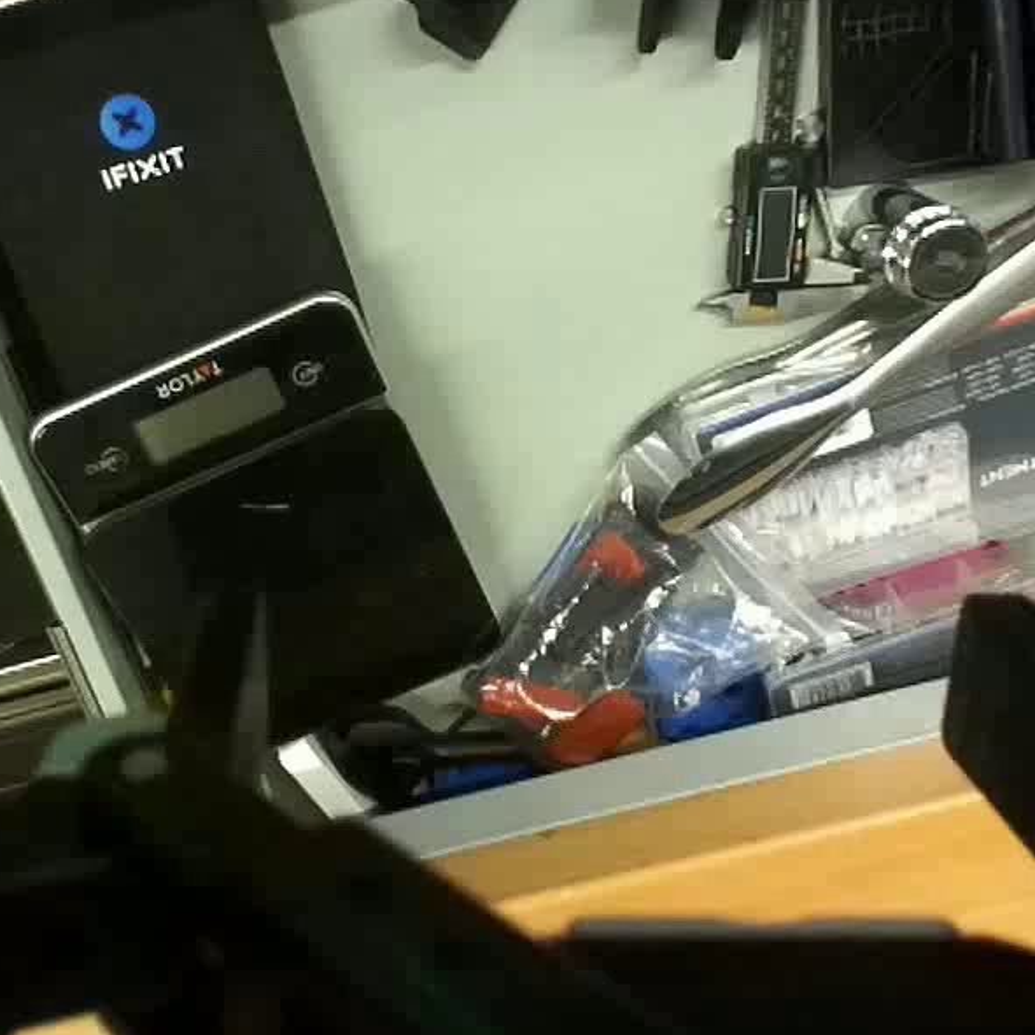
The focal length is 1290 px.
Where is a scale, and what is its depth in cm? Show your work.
Position in the image: (235, 471)
Opposite edges: (111, 603), (423, 464)
Size in the image = √((423 - 111)² + (603 - 464)²) = 342 px
Physical size ≈ 15.0 cm
Distance = focal length × physical size / size in the image = 1290 × 15.0 / 342 = 56.6 cm
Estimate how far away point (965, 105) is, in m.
0.52
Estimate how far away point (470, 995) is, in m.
0.08
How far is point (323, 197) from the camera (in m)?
0.52
